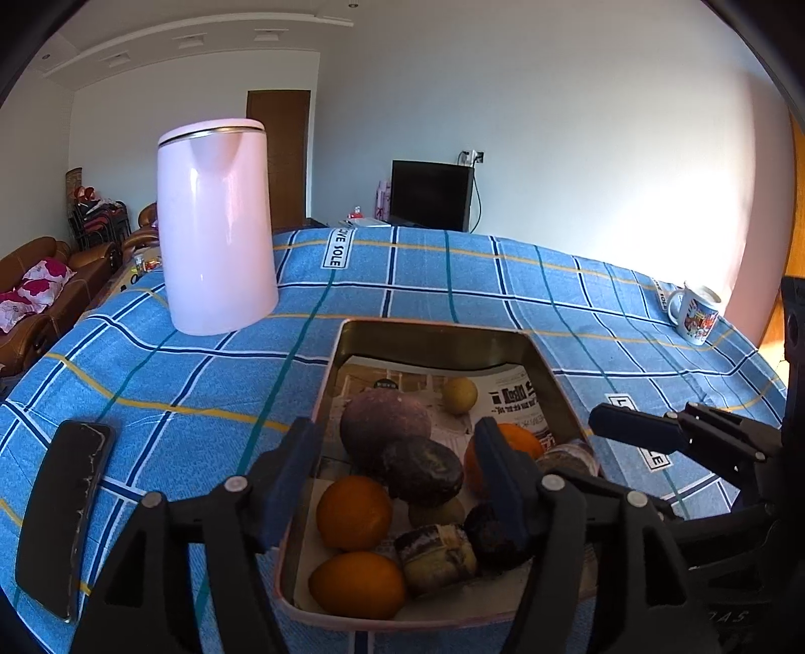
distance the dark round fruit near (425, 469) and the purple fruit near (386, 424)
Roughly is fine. 3 cm.
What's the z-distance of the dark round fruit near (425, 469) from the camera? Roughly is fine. 12 cm.
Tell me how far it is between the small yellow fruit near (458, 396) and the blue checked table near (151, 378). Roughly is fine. 26 cm.
